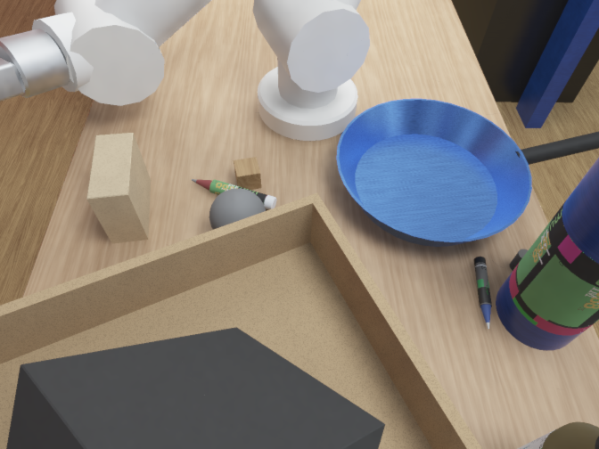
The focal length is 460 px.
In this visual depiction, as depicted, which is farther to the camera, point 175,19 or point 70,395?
point 175,19

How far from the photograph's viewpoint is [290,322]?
47.0 centimetres

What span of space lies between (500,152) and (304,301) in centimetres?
33.1

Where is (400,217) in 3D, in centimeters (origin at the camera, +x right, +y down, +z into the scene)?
(12.4, -0.8, 55.1)

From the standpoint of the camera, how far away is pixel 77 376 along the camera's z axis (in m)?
0.29

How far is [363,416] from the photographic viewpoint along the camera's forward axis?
1.036 feet

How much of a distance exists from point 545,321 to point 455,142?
29.6cm

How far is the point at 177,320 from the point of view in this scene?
47.2 centimetres

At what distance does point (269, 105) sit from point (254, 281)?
25.4 cm

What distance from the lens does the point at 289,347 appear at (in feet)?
1.49

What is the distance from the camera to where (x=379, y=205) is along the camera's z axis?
0.56 metres

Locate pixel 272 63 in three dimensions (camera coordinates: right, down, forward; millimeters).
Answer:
(-43, -257, 737)

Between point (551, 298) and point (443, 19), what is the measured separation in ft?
2.06

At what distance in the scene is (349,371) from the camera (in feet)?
1.45

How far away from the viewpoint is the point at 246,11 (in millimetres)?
827

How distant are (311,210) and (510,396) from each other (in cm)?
26.8

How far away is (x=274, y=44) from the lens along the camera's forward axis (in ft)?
1.79

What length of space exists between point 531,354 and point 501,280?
8.7cm

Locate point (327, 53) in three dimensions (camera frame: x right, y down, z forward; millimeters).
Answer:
(33, -201, 536)
